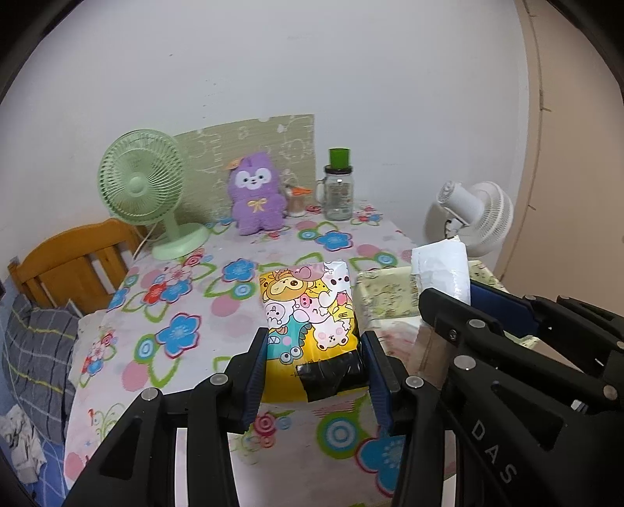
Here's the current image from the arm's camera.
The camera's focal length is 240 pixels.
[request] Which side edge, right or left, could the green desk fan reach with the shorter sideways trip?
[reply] Left
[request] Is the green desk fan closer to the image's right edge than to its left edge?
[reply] No
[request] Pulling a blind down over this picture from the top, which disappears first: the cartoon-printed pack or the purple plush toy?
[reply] The purple plush toy
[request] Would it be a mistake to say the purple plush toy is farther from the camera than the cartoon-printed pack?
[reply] No
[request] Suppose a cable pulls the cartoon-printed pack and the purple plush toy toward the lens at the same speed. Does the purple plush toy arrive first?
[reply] No
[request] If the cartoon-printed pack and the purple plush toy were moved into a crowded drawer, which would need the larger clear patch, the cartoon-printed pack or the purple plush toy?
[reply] The purple plush toy
